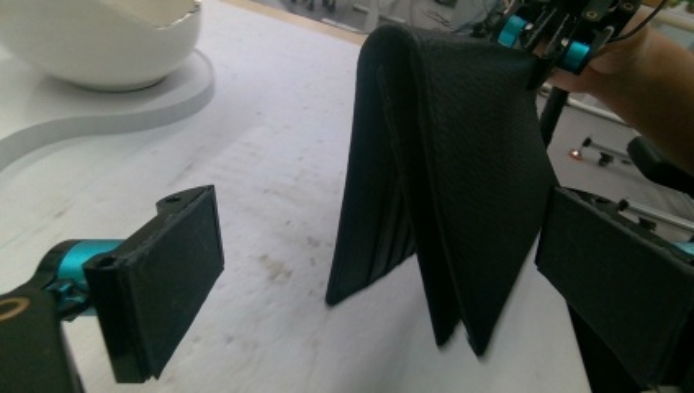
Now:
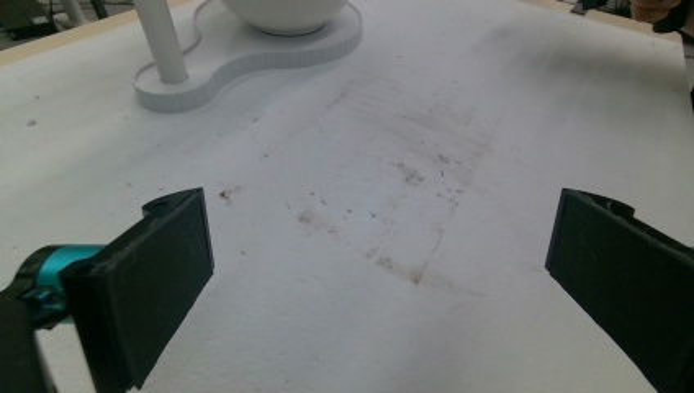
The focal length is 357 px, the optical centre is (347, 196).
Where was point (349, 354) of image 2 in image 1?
out of view
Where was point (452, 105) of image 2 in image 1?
[319, 171]
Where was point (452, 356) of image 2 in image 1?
out of view
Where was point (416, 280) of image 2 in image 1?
out of view
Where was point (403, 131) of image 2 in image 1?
[265, 210]
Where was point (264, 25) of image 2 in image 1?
[75, 80]
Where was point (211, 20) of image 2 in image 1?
out of view
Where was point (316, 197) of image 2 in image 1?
hidden
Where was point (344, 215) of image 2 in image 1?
[190, 347]
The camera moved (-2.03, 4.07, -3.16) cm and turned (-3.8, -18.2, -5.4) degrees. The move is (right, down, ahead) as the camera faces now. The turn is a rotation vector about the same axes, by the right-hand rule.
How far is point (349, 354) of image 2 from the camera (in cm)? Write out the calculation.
Same point in image 1: out of view, so can't triangulate
Depth ≈ 15.3 cm
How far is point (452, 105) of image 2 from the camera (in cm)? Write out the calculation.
Same point in image 1: (319, 171)
Lens distortion: small
With the camera's turn undone = (319, 171) rotated by (3.8, 18.2, 5.4) degrees = (438, 149)
Disparity in y = 149 − 105 = 44 px
Pixels from centre = 149 − 196 = -47 px
Depth = (focal length × move down − pixels from centre × move ahead) ÷ disparity = (357 × 4.07 − (-47) × (-3.16)) ÷ 44 = (1452.99 − 148.52) ÷ 44 = 1304.47 ÷ 44 = 29.6 cm
